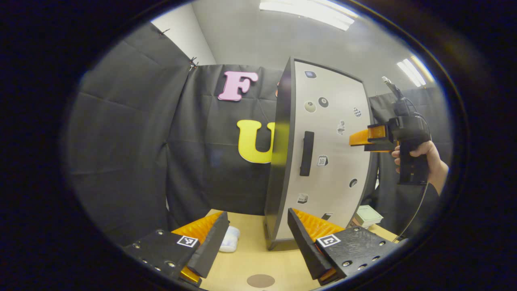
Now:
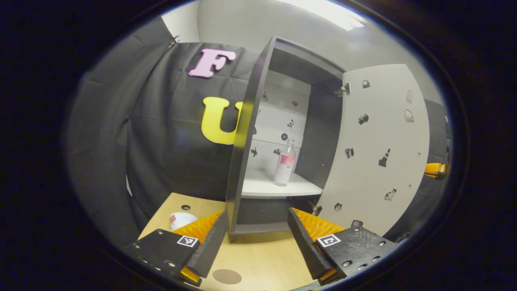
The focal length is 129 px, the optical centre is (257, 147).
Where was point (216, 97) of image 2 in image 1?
[248, 119]
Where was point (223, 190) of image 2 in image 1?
[262, 205]
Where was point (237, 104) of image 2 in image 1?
[269, 125]
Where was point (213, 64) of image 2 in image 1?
[239, 87]
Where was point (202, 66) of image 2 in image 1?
[229, 90]
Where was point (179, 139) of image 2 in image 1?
[218, 160]
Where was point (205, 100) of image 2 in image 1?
[239, 123]
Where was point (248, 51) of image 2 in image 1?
[268, 70]
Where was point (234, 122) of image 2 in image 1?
[268, 142]
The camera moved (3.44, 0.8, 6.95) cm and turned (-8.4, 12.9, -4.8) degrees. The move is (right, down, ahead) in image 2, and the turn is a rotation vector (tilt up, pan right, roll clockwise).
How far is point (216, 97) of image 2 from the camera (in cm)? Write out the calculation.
Match in image 1: (248, 119)
Lens distortion: too large to triangulate
Depth by eye ≈ 74.8 cm
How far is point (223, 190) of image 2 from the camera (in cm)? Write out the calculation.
Match in image 1: (262, 205)
Lens distortion: too large to triangulate
Depth by eye ≈ 82.6 cm
